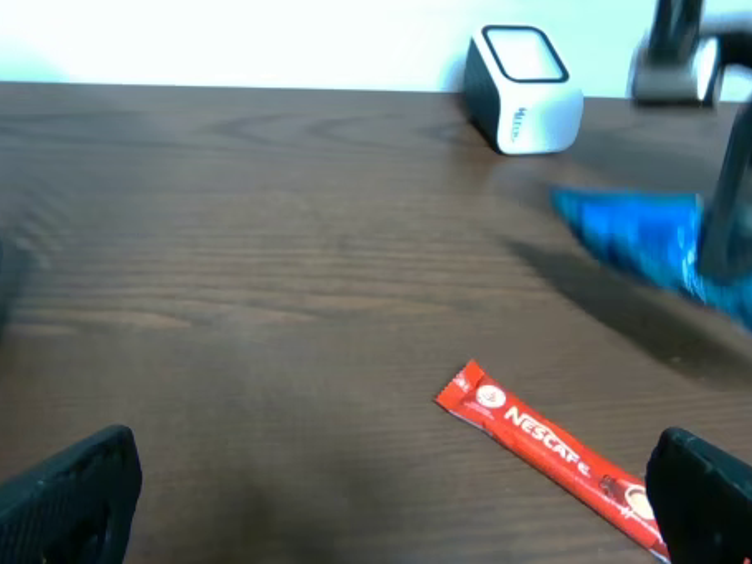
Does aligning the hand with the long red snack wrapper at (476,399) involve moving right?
yep

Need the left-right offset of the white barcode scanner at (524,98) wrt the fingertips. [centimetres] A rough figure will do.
right 12 cm

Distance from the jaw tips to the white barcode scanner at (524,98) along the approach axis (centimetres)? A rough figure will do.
about 43 cm

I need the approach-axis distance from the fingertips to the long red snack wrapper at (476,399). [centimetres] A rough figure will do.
about 15 cm

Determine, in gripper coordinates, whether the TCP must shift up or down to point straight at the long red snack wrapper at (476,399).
down

